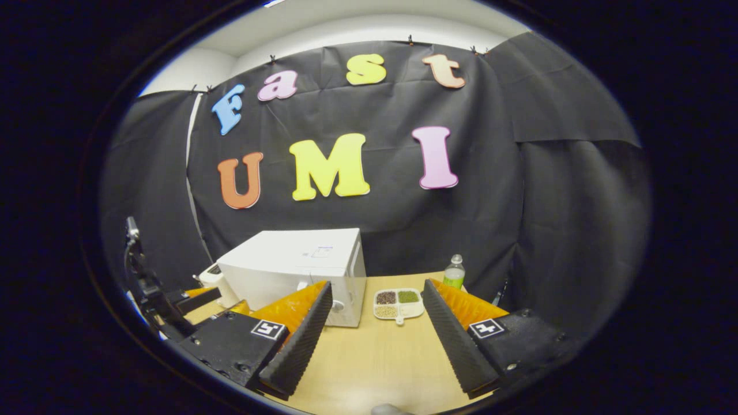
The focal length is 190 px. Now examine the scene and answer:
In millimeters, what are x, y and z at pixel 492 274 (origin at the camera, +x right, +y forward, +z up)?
(677, 813, -398)

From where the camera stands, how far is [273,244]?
546 millimetres

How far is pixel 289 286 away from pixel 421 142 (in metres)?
0.746

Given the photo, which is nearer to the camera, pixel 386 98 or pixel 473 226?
pixel 386 98

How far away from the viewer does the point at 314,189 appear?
2.540 ft

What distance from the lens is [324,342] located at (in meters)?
0.383

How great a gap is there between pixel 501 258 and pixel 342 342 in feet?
2.923

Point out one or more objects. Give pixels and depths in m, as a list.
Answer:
- food tray [398, 304]: 0.528 m

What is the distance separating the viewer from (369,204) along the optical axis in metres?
0.769

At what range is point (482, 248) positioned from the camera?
0.774 metres

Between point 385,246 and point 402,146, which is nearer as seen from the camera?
point 402,146

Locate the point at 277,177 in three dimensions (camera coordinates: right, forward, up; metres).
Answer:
(-0.436, 0.752, 0.181)

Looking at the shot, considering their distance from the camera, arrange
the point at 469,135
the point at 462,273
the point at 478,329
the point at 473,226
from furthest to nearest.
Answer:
the point at 473,226 → the point at 469,135 → the point at 462,273 → the point at 478,329

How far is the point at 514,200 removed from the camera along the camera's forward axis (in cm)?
69.4

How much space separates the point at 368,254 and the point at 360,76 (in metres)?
0.961

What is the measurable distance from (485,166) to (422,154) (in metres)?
0.300

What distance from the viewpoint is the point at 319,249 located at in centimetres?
49.2

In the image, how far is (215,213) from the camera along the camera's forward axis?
79.6cm
